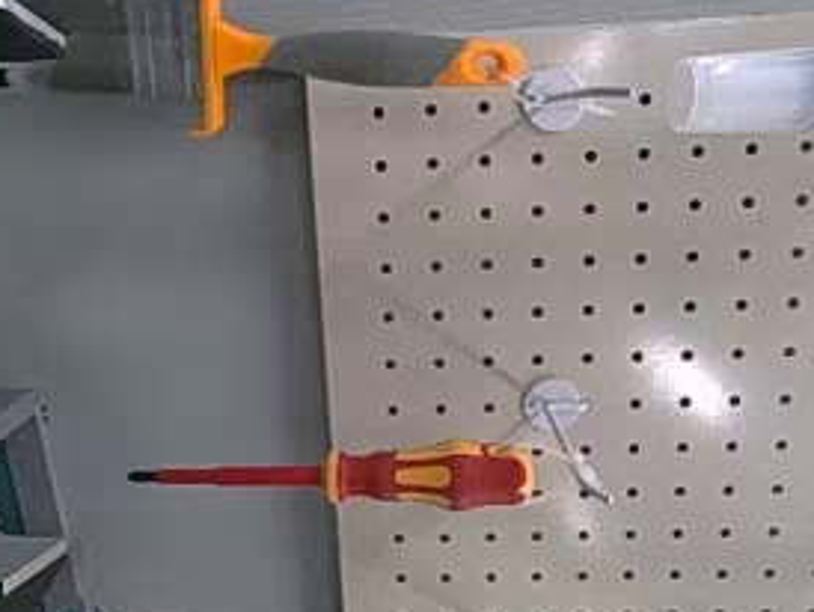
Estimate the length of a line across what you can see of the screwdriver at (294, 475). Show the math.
Actual span: about 19.9 cm
Edges: (129, 475), (533, 475)
Span in pixels = 533 - 129 = 404 px
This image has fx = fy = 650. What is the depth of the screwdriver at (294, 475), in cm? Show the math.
Depth = focal length * actual span / span in pixels = 650 * 19.9 / 404 = 32.0 cm
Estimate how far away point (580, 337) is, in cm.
37.5
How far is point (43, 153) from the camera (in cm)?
40.0
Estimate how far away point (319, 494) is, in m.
0.439
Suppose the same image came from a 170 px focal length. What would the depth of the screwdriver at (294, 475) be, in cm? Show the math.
Depth = focal length * actual span / span in pixels = 170 * 19.9 / 404 = 8.4 cm
